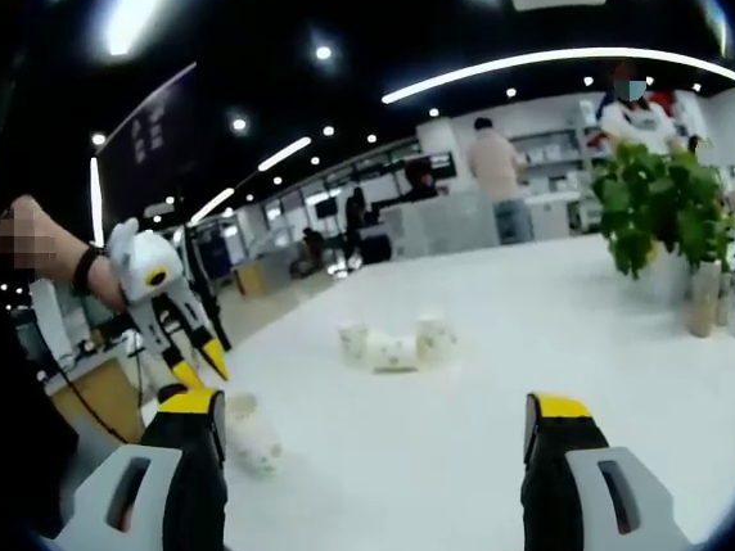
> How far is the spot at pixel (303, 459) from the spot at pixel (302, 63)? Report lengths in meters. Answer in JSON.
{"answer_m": 3.411}
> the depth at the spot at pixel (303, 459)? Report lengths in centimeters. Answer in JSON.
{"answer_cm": 28.9}
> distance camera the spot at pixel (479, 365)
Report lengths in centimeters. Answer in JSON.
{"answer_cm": 38.6}
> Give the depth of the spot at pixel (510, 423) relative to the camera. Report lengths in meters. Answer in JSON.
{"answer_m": 0.255}
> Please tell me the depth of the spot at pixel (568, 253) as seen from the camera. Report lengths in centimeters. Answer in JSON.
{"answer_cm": 72.0}
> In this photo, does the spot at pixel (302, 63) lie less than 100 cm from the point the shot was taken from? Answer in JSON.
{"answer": false}
